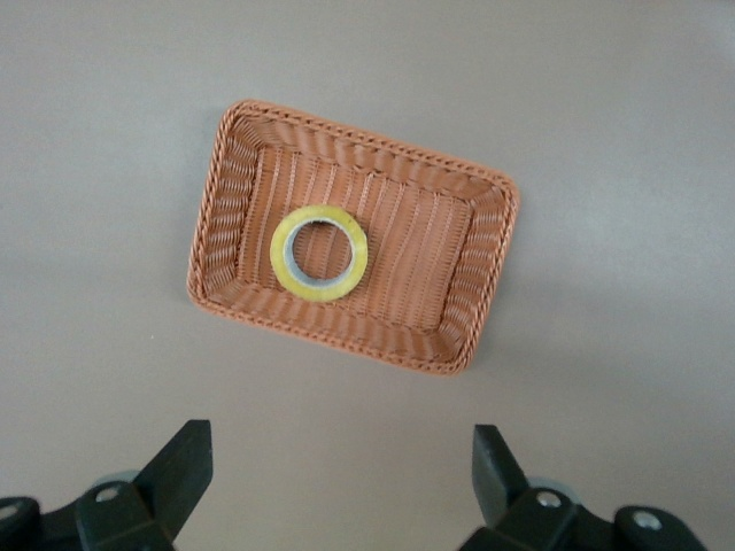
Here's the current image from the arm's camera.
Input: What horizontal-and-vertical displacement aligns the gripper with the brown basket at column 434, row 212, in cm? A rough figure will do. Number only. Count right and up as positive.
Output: [+9, +11]
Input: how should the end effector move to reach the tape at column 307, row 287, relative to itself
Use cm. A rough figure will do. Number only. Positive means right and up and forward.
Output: [-6, +2, +36]
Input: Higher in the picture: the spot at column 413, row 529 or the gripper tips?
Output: the gripper tips
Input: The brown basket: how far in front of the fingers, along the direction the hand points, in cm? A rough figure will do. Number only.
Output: 40
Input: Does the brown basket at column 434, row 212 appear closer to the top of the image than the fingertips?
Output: yes
